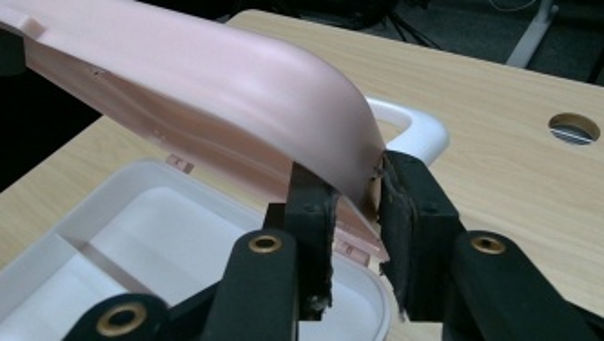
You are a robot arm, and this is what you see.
1. Is point column 26, row 187 nearer the camera than point column 584, row 151, or is it the reverse?
point column 584, row 151
2. Can you tell how far point column 552, row 109 is from the camera?
43.1 centimetres
3. What distance is point column 410, row 6 from the camera at?
181.8 centimetres
4. How far is point column 432, row 15 from me, looking through this camera?
174.5 centimetres
5. How far does the camera sit from point column 537, row 214?
35.2 centimetres
